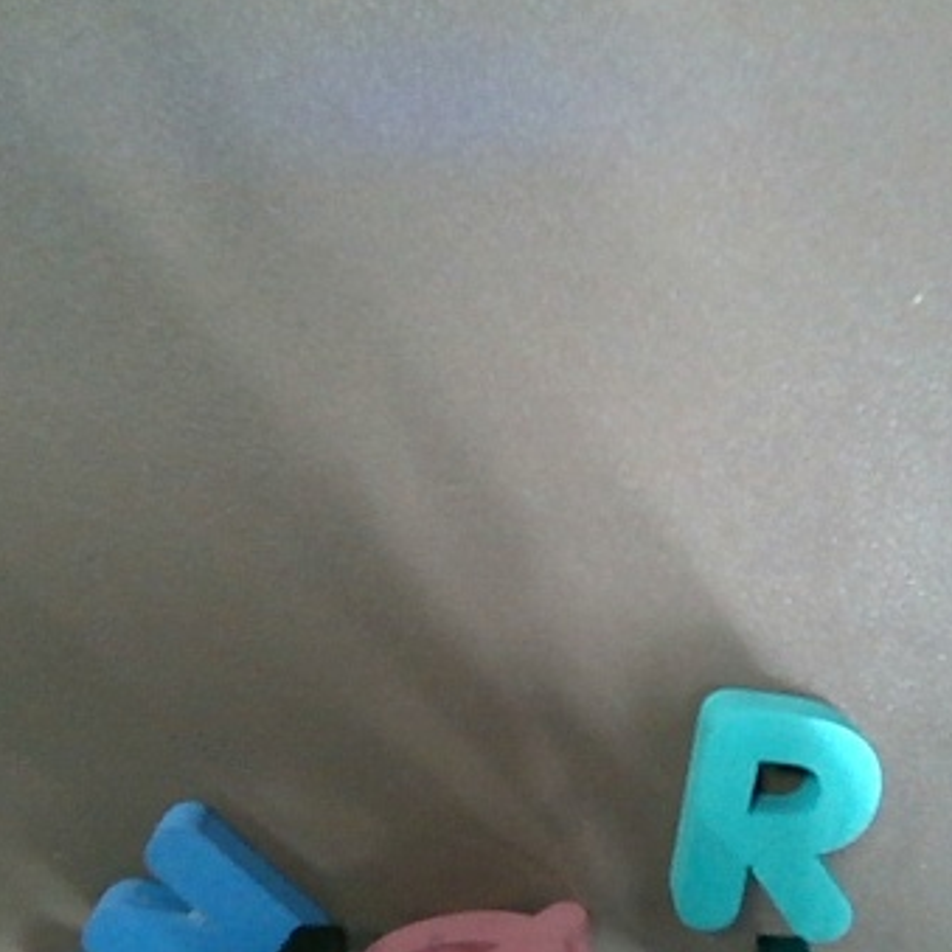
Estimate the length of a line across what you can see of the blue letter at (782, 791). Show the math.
Actual span ≈ 2.8 cm
Edges: (766, 889), (798, 698)
Span in the image = √((798 − 766)² + (889 − 698)²) = 194 px
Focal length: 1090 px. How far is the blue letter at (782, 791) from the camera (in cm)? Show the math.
Distance = focal length × actual span ÷ span in the image = 1090 × 2.8 ÷ 194 = 15.7 cm
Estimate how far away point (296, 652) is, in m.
0.146
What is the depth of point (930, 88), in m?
0.130
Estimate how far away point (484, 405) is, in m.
0.139
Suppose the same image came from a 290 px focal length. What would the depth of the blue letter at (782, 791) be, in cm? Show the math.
Distance = focal length × actual span ÷ span in the image = 290 × 2.8 ÷ 194 = 4.2 cm
